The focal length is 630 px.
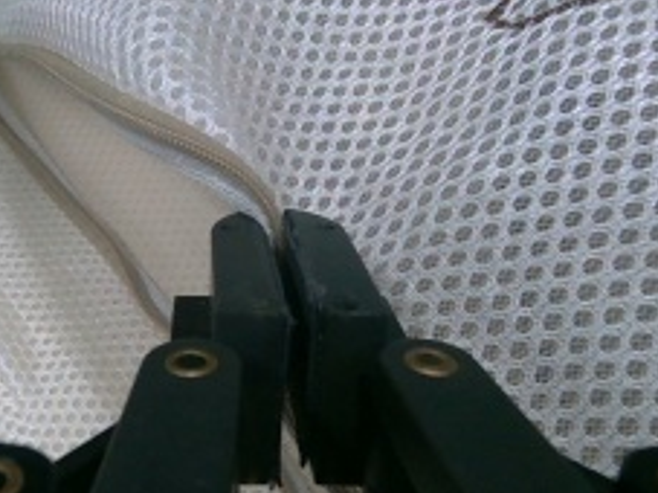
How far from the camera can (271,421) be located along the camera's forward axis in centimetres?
7.9

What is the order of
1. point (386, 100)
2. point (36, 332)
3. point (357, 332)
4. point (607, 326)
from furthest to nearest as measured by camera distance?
point (386, 100), point (36, 332), point (607, 326), point (357, 332)

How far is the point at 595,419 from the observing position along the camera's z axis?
150 mm

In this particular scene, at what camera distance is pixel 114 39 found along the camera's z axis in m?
0.178

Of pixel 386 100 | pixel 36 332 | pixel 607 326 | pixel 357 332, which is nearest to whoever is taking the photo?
pixel 357 332

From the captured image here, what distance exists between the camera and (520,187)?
0.179 meters

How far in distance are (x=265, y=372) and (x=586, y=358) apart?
3.97 inches

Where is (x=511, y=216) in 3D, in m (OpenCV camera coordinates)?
(0.047, -0.008, 0.176)

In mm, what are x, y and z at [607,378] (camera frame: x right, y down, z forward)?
(59, 29, 151)

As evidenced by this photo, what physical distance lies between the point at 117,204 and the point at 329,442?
134 millimetres

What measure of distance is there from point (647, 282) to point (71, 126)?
0.556 feet

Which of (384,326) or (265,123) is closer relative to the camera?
(384,326)

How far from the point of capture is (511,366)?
0.164m

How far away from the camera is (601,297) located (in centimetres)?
15.8

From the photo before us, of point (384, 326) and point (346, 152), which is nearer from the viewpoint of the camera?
point (384, 326)

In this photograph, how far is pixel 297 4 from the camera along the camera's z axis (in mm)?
209

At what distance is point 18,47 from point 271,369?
0.600 feet

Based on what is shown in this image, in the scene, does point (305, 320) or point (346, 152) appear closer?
point (305, 320)

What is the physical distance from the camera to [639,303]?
0.153 meters

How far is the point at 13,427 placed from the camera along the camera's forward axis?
171 millimetres

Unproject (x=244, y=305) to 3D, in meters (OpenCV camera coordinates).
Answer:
(-0.011, 0.007, 0.079)

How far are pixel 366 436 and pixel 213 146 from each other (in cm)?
10.2
